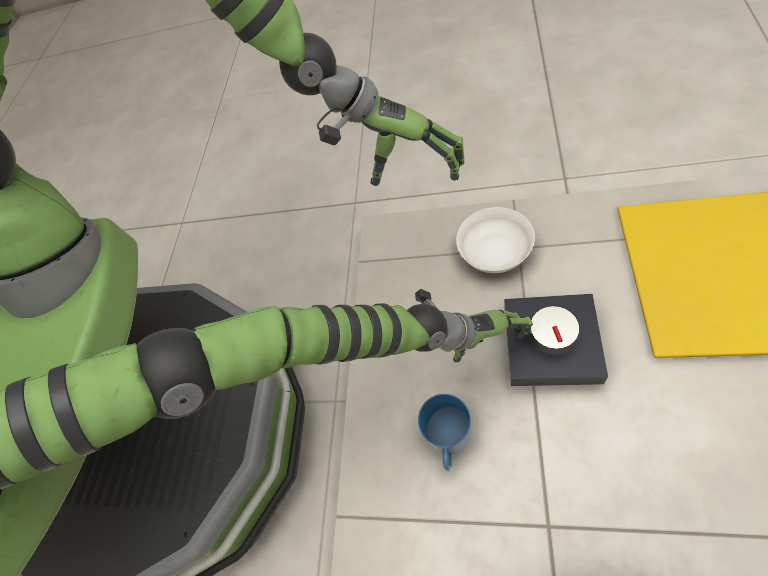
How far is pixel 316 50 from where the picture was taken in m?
0.594

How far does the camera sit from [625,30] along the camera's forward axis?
146.1 centimetres

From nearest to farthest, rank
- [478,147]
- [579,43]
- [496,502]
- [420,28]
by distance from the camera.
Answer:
1. [496,502]
2. [478,147]
3. [579,43]
4. [420,28]

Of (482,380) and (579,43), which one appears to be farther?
(579,43)

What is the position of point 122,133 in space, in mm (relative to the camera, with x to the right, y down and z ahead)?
(-1061, -627, 1854)

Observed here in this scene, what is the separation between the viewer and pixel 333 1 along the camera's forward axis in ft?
6.413

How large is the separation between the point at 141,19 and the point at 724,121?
2553mm

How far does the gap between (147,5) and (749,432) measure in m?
2.974

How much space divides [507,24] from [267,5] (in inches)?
53.22

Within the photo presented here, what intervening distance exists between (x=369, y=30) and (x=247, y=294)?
1.183 m

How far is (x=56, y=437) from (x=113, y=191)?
4.925 ft

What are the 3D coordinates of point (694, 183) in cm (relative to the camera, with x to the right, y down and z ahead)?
(73.5, -24.7, 108.2)

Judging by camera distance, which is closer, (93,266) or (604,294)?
(93,266)

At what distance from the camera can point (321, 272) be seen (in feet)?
4.228

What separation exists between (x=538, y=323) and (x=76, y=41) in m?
2.731

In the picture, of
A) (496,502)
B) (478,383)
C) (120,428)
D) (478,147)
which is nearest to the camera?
(120,428)

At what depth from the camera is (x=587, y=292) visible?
3.334 ft

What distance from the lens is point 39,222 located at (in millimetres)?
637

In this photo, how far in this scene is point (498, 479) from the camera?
0.881m

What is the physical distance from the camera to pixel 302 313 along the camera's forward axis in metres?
0.591

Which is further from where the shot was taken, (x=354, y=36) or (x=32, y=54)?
(x=32, y=54)

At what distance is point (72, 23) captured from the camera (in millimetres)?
2470

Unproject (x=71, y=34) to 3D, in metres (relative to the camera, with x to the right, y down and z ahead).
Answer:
(-1.646, -1.336, 2.407)
